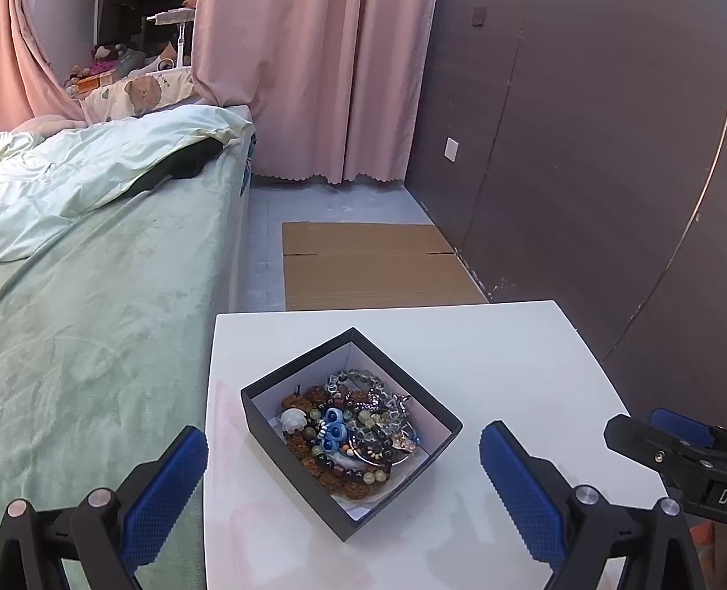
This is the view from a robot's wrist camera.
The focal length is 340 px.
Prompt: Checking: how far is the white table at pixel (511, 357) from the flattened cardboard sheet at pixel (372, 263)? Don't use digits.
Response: ninety-three centimetres

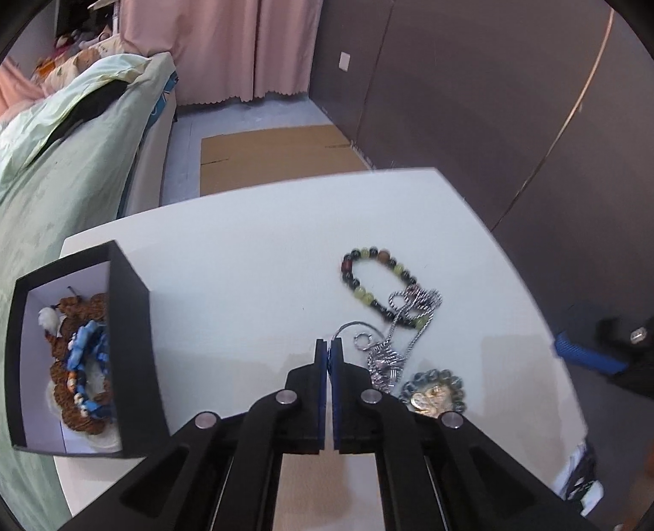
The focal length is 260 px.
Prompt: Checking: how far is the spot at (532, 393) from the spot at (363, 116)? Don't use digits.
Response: one hundred fifteen centimetres

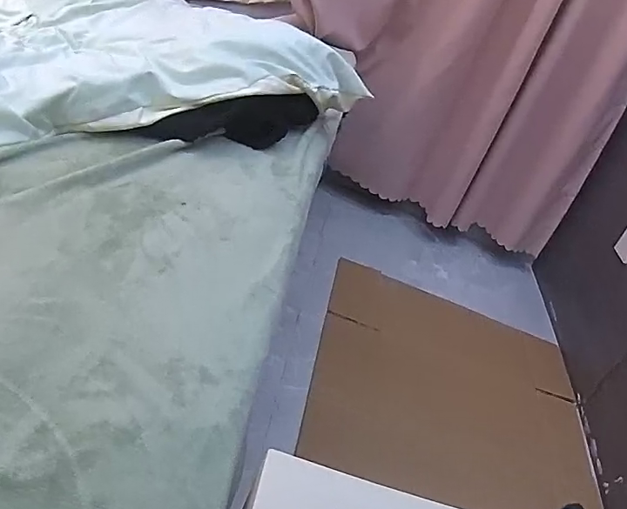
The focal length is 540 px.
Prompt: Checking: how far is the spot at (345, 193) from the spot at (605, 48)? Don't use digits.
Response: ninety-seven centimetres

